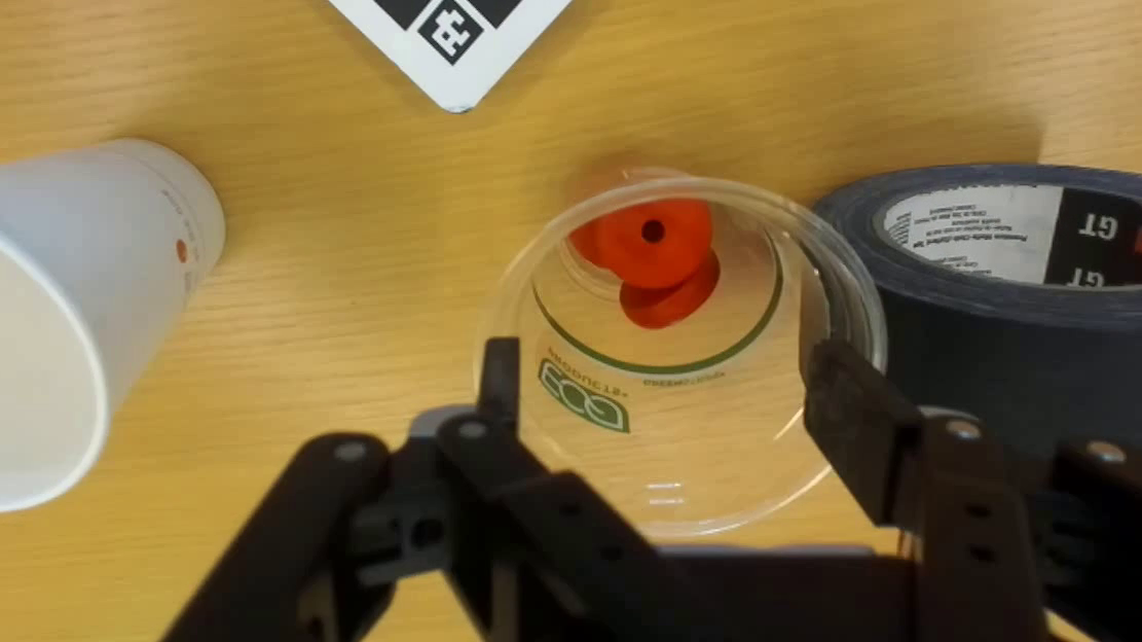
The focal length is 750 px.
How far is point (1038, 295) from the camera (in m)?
0.172
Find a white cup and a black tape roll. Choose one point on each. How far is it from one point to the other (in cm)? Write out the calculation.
White cup: pixel (44, 257), depth ≈ 17.4 cm
Black tape roll: pixel (1022, 254), depth ≈ 24.7 cm
Gap in the image plane ≈ 27.3 cm
Depth gap = 24.7 - 17.4 = 7.3 cm
Straight-line distance = √(gap in the image plane² + depth gap²) = √(27.3² + 7.3²) = 28.3 cm
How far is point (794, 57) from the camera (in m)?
0.249
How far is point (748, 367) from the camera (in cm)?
23.2
